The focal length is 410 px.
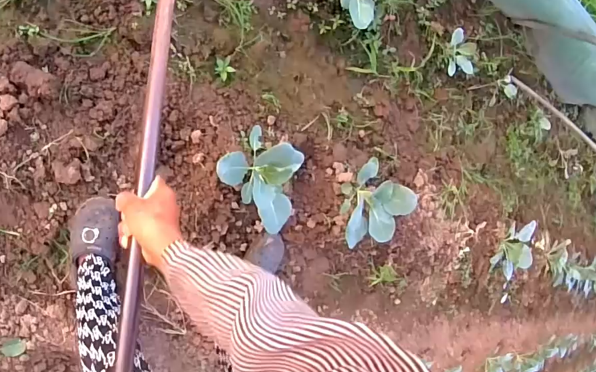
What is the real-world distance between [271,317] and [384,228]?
80.9cm

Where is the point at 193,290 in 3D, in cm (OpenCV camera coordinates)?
(-10.8, 11.2, 41.6)

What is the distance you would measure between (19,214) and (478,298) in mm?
1857

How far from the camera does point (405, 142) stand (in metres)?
1.294

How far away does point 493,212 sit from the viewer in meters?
1.544

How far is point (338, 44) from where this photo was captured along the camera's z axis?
112.4 cm

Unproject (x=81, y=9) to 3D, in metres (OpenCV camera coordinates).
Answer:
(-0.464, -0.424, 0.782)

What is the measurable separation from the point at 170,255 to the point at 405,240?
40.73 inches

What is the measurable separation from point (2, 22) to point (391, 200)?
1.069 metres

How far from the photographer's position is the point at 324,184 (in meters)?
1.155

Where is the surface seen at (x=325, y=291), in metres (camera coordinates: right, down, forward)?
(0.103, 0.333, 1.306)

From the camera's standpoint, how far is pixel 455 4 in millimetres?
1196

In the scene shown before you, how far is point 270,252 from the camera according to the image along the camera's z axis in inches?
44.37

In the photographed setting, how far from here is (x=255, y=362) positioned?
14.37 inches

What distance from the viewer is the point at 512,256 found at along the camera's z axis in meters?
1.474

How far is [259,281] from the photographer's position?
40.9 cm
